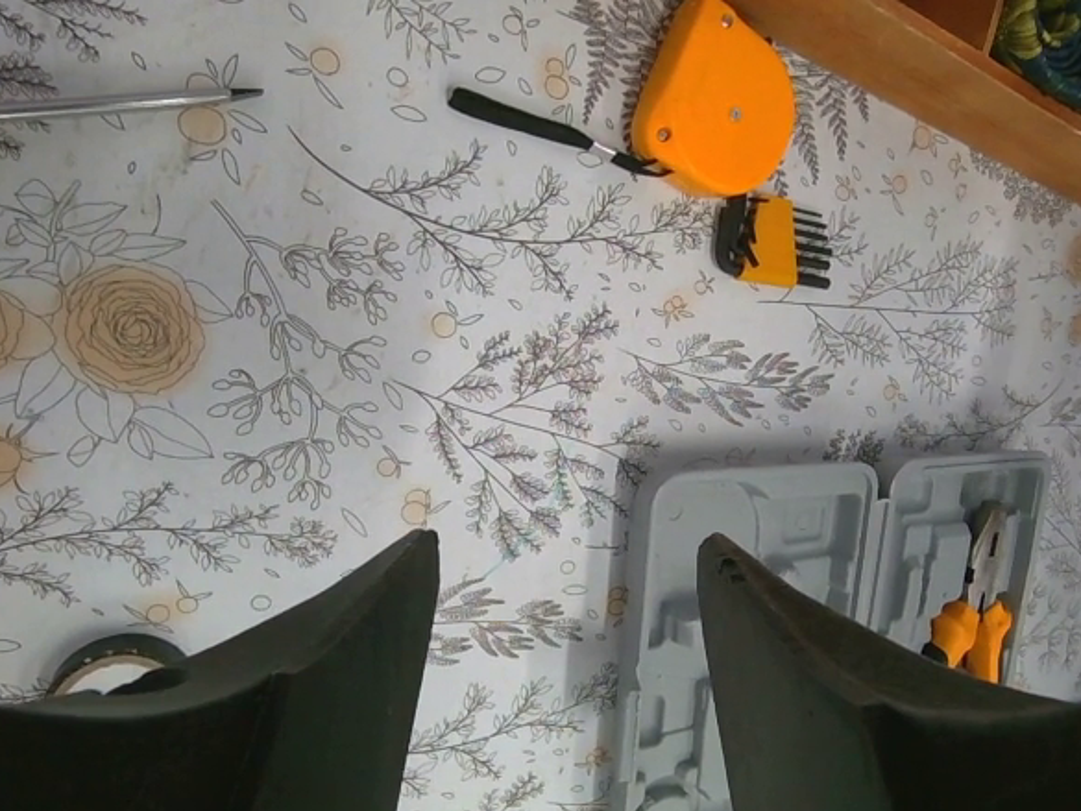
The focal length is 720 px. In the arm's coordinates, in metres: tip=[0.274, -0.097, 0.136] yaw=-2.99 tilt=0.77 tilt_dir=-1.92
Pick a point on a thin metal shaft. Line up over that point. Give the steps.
Thin metal shaft: pixel (126, 104)
Going straight down, the gripper lands at: (421, 435)
Offset right in the image ≈ -0.081 m
Offset up in the image ≈ 0.103 m
Image right, in the arm's axes = (cos(yaw), sin(yaw)) = (cos(-2.99), sin(-2.99)) = (-0.989, -0.151)
Image up, in the arm's axes = (-sin(yaw), cos(yaw)) = (0.151, -0.989)
Move = offset right × image right + offset up × image up = -0.081 × (-0.989, -0.151) + 0.103 × (0.151, -0.989) = (0.096, -0.090) m
Target = tip + move = (0.274, -0.097) + (0.096, -0.090) = (0.370, -0.187) m
Distance to move = √(0.096² + (-0.090)²) = 0.132 m
Lined up before moving (within 0.02 m)? 0.132 ≥ 0.02, so no
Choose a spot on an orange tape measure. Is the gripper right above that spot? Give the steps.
Orange tape measure: pixel (712, 98)
Going straight down, the gripper lands at: (421, 435)
Offset right in the image ≈ 0.103 m
Offset up in the image ≈ 0.120 m
Image right, in the arm's axes = (cos(yaw), sin(yaw)) = (cos(-2.99), sin(-2.99)) = (-0.989, -0.151)
Image up, in the arm's axes = (-sin(yaw), cos(yaw)) = (0.151, -0.989)
Move = offset right × image right + offset up × image up = 0.103 × (-0.989, -0.151) + 0.120 × (0.151, -0.989) = (-0.084, -0.134) m
Target = tip + move = (0.274, -0.097) + (-0.084, -0.134) = (0.190, -0.231) m
Distance to move = √((-0.084)² + (-0.134)²) = 0.158 m
Lined up (within 0.02 m)? 0.158 ≥ 0.02, so no
